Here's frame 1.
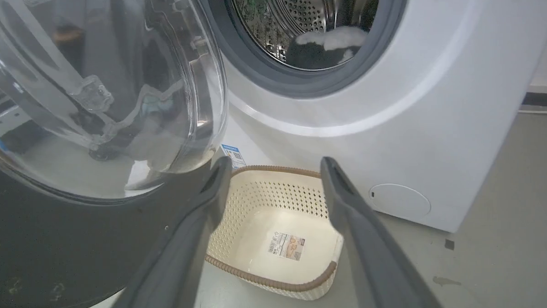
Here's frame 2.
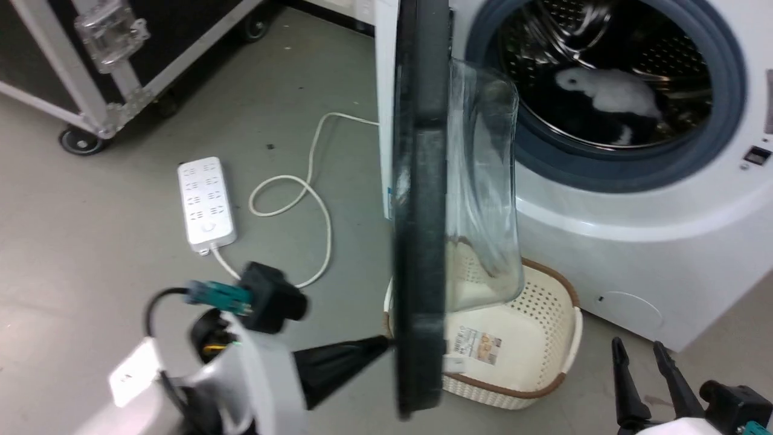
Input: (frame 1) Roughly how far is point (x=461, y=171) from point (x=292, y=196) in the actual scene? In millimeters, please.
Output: Approx. 341 mm
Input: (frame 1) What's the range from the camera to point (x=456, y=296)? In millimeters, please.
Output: Approx. 398 mm
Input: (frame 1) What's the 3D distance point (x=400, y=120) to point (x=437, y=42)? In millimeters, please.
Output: Approx. 112 mm
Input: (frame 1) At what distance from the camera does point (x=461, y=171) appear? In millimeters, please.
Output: Approx. 344 mm
